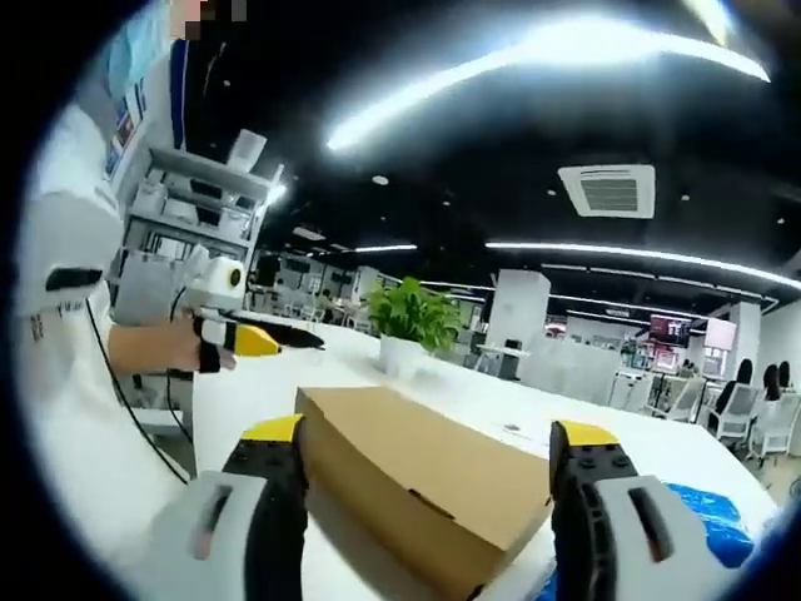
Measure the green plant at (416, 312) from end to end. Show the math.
True size ≈ 33.0 cm
Edges: (368, 295), (458, 327)
Apparent size = sqrt((458 - 368)^2 + (327 - 295)^2) = 96 px
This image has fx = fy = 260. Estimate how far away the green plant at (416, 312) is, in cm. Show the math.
Distance = focal length * true size / apparent size = 260 * 33.0 / 96 = 89.4 cm
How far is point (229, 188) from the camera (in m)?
1.791
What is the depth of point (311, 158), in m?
2.761
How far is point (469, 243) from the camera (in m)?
4.476
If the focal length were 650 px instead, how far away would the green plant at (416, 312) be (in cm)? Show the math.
Distance = focal length * true size / apparent size = 650 * 33.0 / 96 = 223.4 cm
